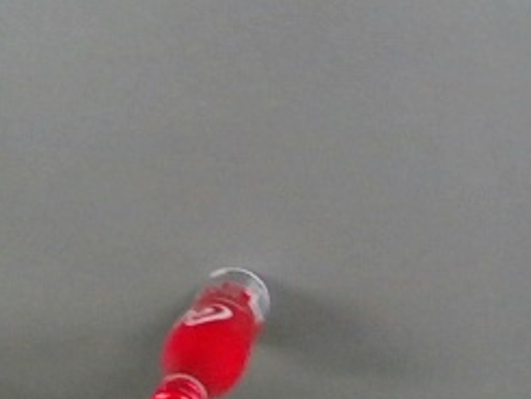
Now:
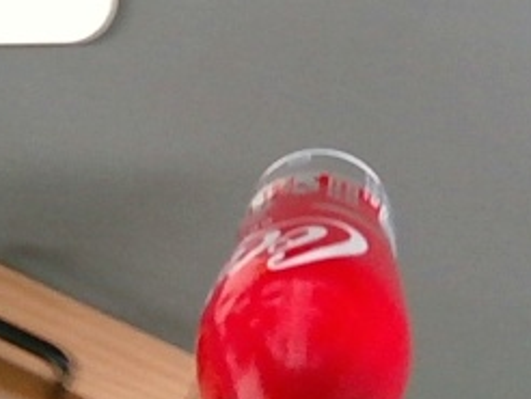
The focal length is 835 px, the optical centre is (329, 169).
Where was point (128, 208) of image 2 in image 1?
[5, 331]
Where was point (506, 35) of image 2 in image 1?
[335, 115]
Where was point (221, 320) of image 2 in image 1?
moved
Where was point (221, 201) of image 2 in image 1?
[92, 313]
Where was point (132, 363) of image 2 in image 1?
out of view
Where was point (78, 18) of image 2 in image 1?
out of view
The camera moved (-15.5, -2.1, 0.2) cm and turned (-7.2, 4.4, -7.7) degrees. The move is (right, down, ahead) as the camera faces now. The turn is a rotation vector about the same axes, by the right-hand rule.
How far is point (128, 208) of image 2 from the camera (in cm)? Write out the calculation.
In image 1: (5, 331)
Lens distortion: small
Corrected for the turn = (5, 331) rotated by (7.2, -4.4, 7.7) degrees = (-79, 178)
Parallax in x = -79 - 128 = -207 px
Pixels from centre = -79 - 329 = -408 px
Depth = (focal length * move right - pixels from centre * move ahead) / parallax = (835 * (-15.5) - (-408) * 0.2) / (-207) = (-12942.5 - (-81.6)) / (-207) = -12860.9 / (-207) = 62.1 cm
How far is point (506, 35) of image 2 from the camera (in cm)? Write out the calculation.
In image 1: (335, 115)
Lens distortion: small
Corrected for the turn = (335, 115) rotated by (7.2, -4.4, 7.7) degrees = (285, 5)
Parallax in x = 285 - 506 = -221 px
Pixels from centre = 285 - 329 = -44 px
Depth = (focal length * move right - pixels from centre * move ahead) / parallax = (835 * (-15.5) - (-44) * 0.2) / (-221) = (-12942.5 - (-8.8)) / (-221) = -12933.7 / (-221) = 58.5 cm
